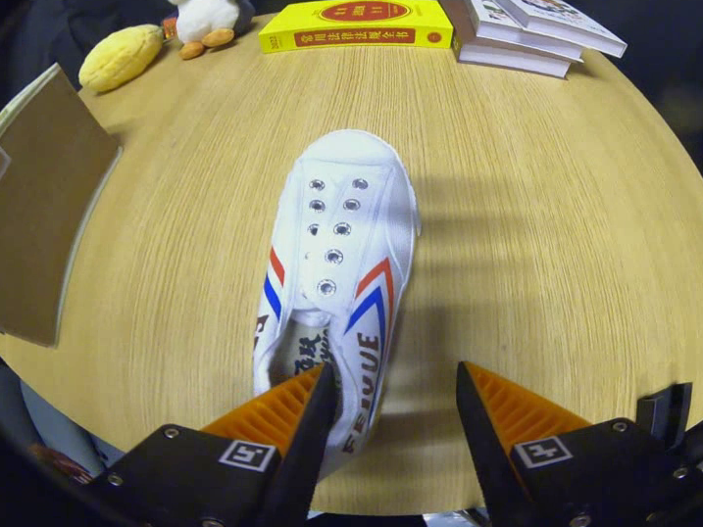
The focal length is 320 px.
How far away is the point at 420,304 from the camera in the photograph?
0.202 m

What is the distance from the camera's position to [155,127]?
1.020ft

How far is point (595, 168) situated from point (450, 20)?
1.032ft

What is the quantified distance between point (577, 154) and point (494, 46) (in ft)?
0.626

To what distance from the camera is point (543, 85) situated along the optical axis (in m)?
0.287

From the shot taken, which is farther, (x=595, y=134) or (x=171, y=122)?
(x=171, y=122)

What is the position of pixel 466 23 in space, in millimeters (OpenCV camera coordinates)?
(143, -373, 298)

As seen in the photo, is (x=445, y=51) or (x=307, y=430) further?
(x=445, y=51)

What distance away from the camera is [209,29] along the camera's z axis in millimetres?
340

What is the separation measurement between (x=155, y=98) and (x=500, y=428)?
54.2cm

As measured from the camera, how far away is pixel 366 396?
0.137m

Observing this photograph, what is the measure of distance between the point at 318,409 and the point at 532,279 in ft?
0.562

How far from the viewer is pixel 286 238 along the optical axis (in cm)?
17.1

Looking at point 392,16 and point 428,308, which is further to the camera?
point 392,16

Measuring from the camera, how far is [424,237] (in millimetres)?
220

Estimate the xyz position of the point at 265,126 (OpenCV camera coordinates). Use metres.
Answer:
(-0.089, -0.151, 0.282)

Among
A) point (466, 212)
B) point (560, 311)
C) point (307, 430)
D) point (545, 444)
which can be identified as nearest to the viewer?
point (545, 444)

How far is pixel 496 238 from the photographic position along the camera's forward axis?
8.44 inches

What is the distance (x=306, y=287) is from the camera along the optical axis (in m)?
0.158

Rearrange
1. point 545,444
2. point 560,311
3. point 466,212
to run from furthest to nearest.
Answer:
point 466,212 → point 560,311 → point 545,444

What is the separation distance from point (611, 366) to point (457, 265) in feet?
0.491

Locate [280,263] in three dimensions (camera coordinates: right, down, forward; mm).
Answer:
(-37, 0, 164)

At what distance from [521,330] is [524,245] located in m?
0.072
